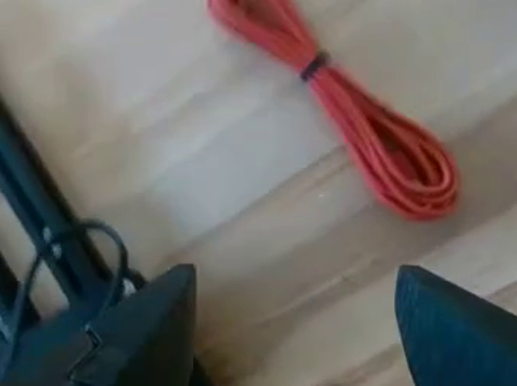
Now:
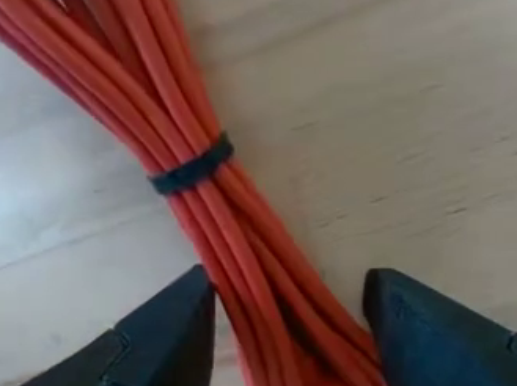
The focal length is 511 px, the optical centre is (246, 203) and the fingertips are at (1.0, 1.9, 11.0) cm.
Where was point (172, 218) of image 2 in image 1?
[314, 95]
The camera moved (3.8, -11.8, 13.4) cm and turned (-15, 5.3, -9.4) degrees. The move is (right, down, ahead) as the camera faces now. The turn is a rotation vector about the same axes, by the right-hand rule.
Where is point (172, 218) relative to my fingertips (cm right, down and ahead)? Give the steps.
In image 1: (314, 95)
Lens distortion: small
Corrected for the turn = (314, 95) rotated by (15, -5.3, 9.4) degrees = (300, -44)
Parallax in y = -44 − 218 = -262 px
Pixels from centre = -44 − 203 = -247 px
Depth = (focal length × move down − pixels from centre × move ahead) / parallax = (511 × (-11.8) − (-247) × 13.4) / (-262) = (-6029.8 − (-3309.8)) / (-262) = -2720 / (-262) = 10.4 cm
Right of the camera = (x − centre x) × depth / focal length = (172 − 246) × 10.4 / 511 = -1.5 cm
Down from the camera = (y − centre y) × depth / focal length = (218 − 203) × 10.4 / 511 = 0.3 cm
Offset = (right, down, depth) − fingertips = (-1.5, 0.3, 10.4) − (1.0, 1.9, 11.0) = (-2.5, -1.6, -0.6) cm
Between the fingers? maybe
